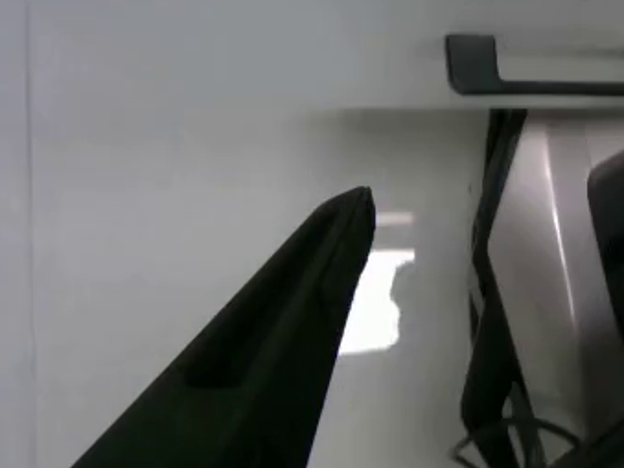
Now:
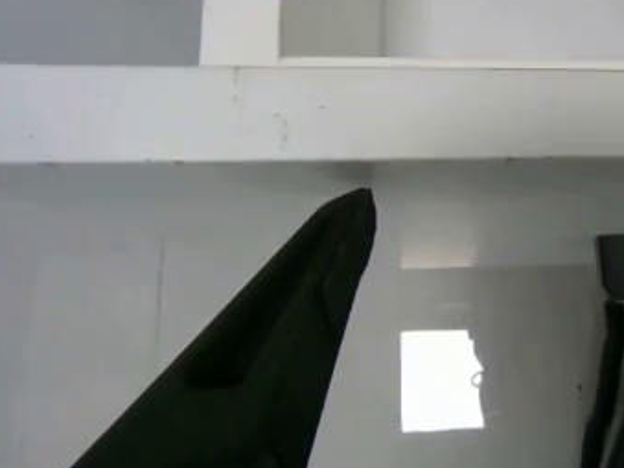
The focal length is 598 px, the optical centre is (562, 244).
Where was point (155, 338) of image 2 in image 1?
[24, 109]
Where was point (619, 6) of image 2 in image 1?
out of view
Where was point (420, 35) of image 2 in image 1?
out of view
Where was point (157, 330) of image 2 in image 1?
[25, 101]
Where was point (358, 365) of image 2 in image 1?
[250, 147]
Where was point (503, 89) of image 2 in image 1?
out of view
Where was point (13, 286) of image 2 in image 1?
out of view
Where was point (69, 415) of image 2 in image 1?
out of view
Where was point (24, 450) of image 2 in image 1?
out of view
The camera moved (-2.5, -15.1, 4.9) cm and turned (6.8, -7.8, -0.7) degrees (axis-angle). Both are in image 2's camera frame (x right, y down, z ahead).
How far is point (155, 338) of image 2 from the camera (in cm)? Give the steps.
Same point in image 1: (24, 109)
Lens distortion: small
With the camera's turn undone = (24, 109) rotated by (-6.8, 7.8, 0.7) degrees = (165, 186)
Shift in y = 186 - 338 = -152 px
Pixels from centre = 186 - 244 = -58 px
Depth = (focal length * move down - pixels from centre * move ahead) / shift = (598 * (-15.1) - (-58) * 4.9) / (-152) = (-9029.8 - (-284.2)) / (-152) = -8745.6 / (-152) = 57.5 cm
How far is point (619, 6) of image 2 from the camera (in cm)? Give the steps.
Same point in image 1: out of view, so can't triangulate
Depth ~ 28.7 cm
